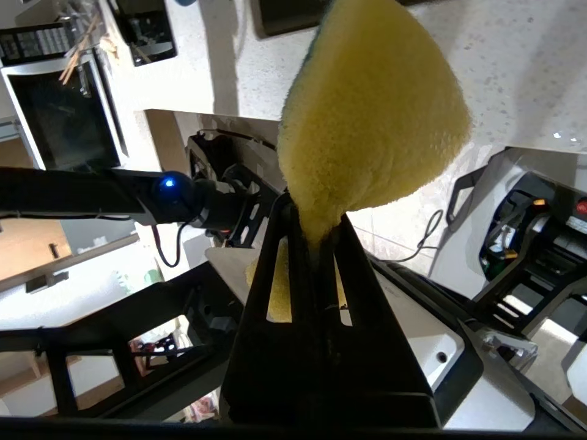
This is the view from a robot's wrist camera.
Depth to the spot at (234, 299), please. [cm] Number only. 30.8
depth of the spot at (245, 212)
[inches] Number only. 26.7
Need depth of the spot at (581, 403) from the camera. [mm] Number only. 986
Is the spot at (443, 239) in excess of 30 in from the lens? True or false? true
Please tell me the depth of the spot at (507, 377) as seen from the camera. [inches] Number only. 15.3
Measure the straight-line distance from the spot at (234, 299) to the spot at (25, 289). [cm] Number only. 343.3
